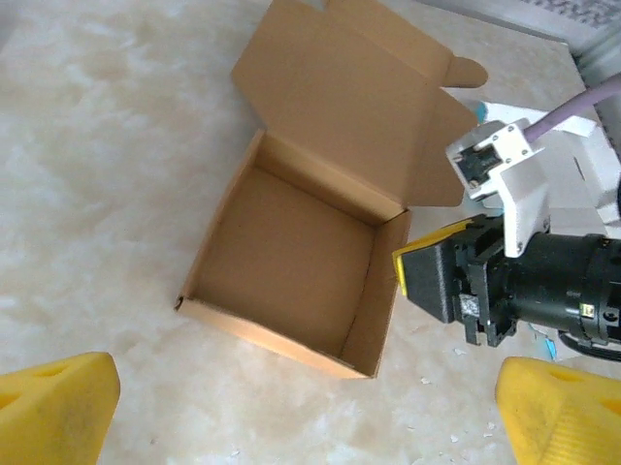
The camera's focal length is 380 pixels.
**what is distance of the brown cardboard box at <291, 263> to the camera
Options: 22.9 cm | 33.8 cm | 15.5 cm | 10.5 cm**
33.8 cm

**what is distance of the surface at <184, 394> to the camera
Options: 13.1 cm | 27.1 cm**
27.1 cm

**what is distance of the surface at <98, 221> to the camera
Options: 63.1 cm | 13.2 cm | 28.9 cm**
28.9 cm

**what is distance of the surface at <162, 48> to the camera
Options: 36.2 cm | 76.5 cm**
36.2 cm

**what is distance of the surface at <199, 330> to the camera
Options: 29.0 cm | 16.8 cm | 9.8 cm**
29.0 cm

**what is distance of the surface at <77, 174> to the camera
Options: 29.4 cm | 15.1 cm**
29.4 cm

